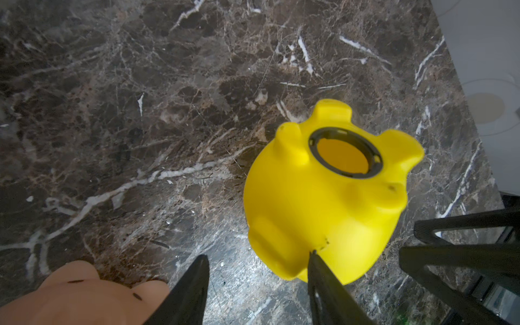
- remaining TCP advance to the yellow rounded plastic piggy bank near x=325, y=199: 1.8 cm
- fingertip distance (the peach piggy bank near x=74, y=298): 10.0 cm
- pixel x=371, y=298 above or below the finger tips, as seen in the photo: below
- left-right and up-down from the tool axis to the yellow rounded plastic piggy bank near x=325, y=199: 3.7 cm to the right, then 2.6 cm up
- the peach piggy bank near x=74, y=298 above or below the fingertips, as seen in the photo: below
